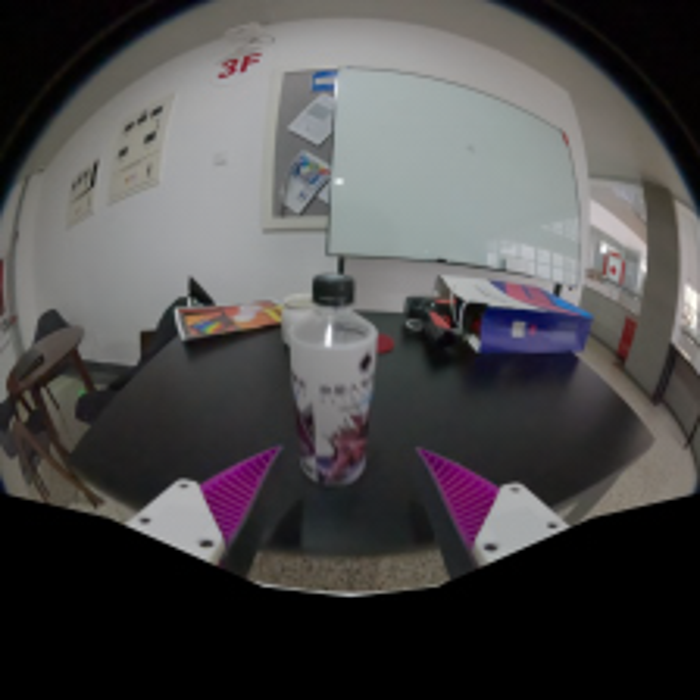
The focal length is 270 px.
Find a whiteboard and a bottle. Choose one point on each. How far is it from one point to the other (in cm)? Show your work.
Whiteboard: pixel (426, 170), depth ~ 82.6 cm
Bottle: pixel (332, 348), depth ~ 17.9 cm
Difference in the image plane ~ 72.5 cm
Depth difference = 82.6 - 17.9 = 64.7 cm
Straight-line distance = sqrt(difference in the image plane**2 + depth difference**2) = sqrt(72.5**2 + 64.7**2) = 97.2 cm
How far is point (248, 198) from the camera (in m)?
1.201
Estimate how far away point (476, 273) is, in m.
1.381
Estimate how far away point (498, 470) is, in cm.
25.2
